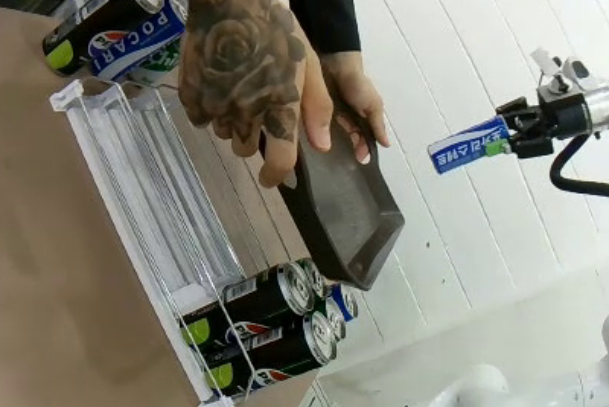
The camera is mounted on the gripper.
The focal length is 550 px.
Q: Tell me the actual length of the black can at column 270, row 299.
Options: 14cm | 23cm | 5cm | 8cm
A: 14cm
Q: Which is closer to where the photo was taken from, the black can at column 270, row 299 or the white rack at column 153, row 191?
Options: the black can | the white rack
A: the black can
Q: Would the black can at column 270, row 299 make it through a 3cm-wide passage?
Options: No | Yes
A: No
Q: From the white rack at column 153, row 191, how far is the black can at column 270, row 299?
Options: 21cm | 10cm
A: 21cm
